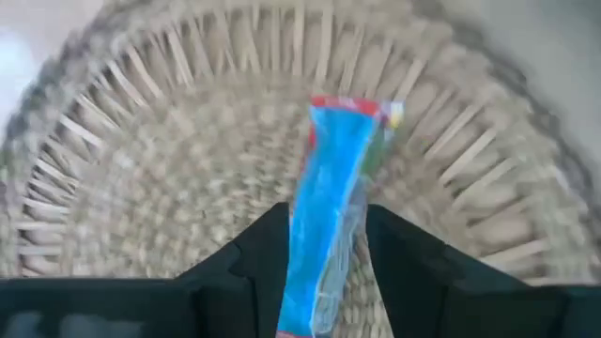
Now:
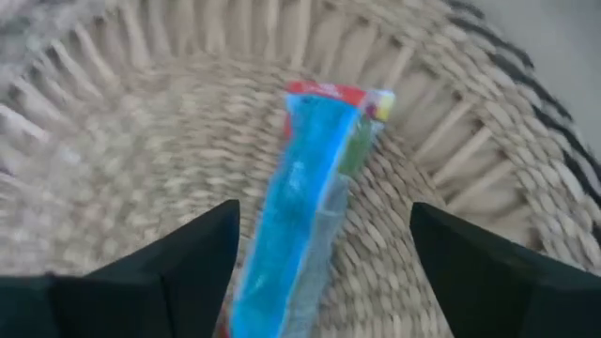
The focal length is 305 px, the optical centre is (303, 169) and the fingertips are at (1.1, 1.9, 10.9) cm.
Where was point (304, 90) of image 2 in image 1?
[327, 102]
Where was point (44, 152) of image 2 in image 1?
[102, 158]
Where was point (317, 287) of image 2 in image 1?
[343, 271]
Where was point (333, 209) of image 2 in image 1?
[354, 205]
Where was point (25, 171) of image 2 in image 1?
[87, 175]
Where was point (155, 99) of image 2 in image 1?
[197, 111]
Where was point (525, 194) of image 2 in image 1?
[522, 190]
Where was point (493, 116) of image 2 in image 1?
[494, 123]
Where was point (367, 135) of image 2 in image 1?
[382, 142]
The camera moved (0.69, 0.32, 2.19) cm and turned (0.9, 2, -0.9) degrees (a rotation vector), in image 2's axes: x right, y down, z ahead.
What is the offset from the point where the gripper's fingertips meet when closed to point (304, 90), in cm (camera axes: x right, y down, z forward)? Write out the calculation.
Match in image 1: (327, 102)
Lens distortion: small
Corrected for the turn = (327, 102) rotated by (-0.9, -2, 0.9) degrees = (317, 107)
Shift in y = 107 - 90 = 17 px
Pixels from centre = 107 - 169 = -62 px
Depth = (focal length * move down - pixels from centre * move ahead) / shift = (305 * 0.32 - (-62) * 2.19) / 17 = (97.6 - (-135.78)) / 17 = 233.38 / 17 = 13.7 cm
Right of the camera = (x - centre x) * depth / focal length = (304 - 303) * 13.7 / 305 = 0.0 cm
Down from the camera = (y - centre y) * depth / focal length = (90 - 169) * 13.7 / 305 = -3.5 cm
Offset = (right, down, depth) - fingertips = (0.0, -3.5, 13.7) - (1.1, 1.9, 10.9) = (-1.1, -5.4, 2.8) cm
Between the fingers? no
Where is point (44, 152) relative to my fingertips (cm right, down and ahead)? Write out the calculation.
Match in image 1: (102, 158)
Lens distortion: small
Corrected for the turn = (102, 158) rotated by (-0.9, -2, 0.9) degrees = (87, 159)
Shift in x = 87 - 44 = 43 px
Pixels from centre = 87 - 303 = -216 px
Depth = (focal length * move right - pixels from centre * move ahead) / shift = (305 * 0.69 - (-216) * 2.19) / 43 = (210.45 - (-473.04)) / 43 = 683.49 / 43 = 15.9 cm
Right of the camera ~ -13.7 cm
Down from the camera ~ -0.9 cm
Offset = (right, down, depth) - fingertips = (-13.7, -0.9, 15.9) - (1.1, 1.9, 10.9) = (-14.8, -2.8, 5.0) cm
Between the fingers? no
